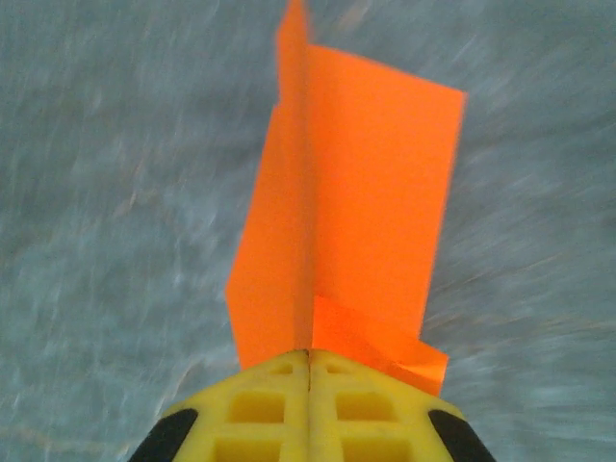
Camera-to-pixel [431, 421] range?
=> 0.061 m
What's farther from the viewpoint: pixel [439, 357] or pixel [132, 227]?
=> Pixel [132, 227]
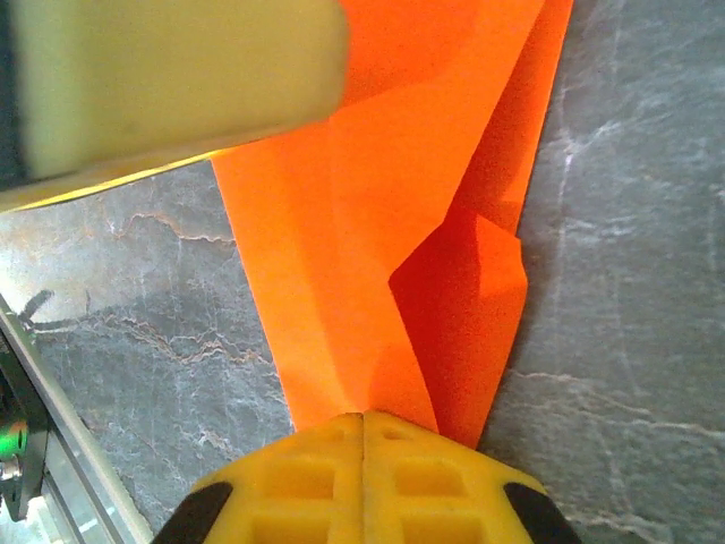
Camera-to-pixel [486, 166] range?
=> 0.078 m
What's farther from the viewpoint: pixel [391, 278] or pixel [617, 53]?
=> Pixel [391, 278]
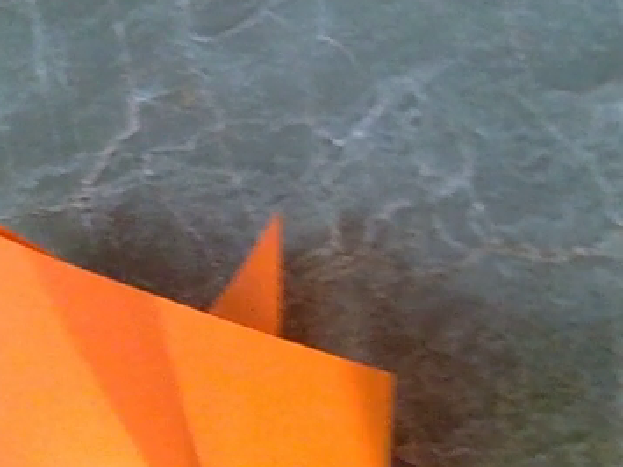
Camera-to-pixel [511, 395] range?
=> 0.084 m
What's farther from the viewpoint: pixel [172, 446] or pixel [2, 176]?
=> Pixel [2, 176]
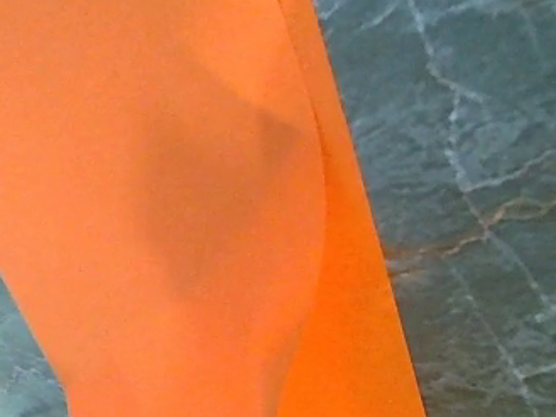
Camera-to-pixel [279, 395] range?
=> 0.105 m
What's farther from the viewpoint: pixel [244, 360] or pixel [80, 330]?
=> Pixel [80, 330]
